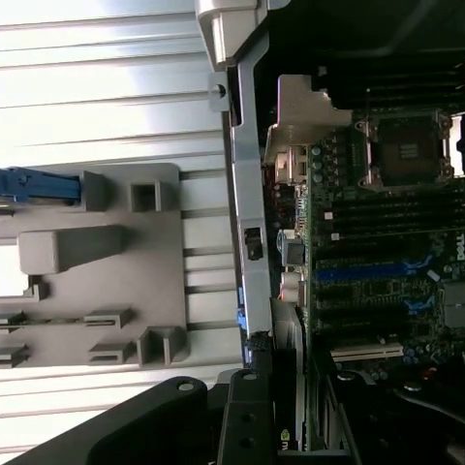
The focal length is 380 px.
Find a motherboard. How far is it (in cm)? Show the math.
Position in the image: (427, 237)
Edges: (416, 107), (439, 362)
Apparent size = sqrt((439 - 416)^2 + (362 - 107)^2) = 256 px
Physical size ≈ 26.0 cm
Depth = focal length * physical size / apparent size = 380 * 26.0 / 256 = 38.6 cm
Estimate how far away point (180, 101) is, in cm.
38.6
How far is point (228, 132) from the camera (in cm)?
37.3
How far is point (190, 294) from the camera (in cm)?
40.4
